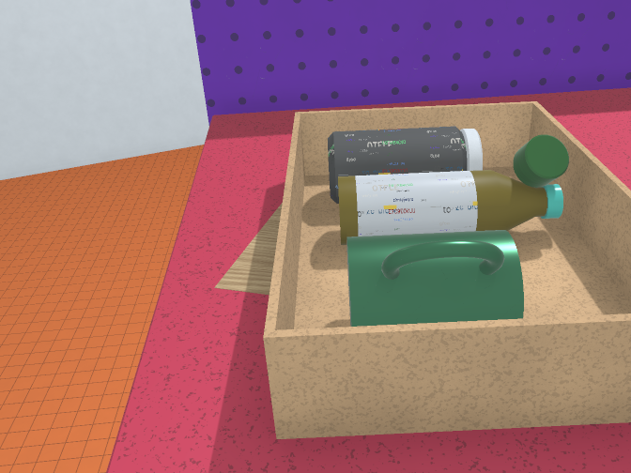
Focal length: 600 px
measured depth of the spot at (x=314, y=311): 45.0 centimetres
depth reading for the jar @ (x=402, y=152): 55.9 centimetres
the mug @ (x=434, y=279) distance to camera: 36.0 centimetres
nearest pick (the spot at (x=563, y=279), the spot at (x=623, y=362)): the spot at (x=623, y=362)
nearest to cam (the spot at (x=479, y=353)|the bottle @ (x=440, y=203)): the spot at (x=479, y=353)
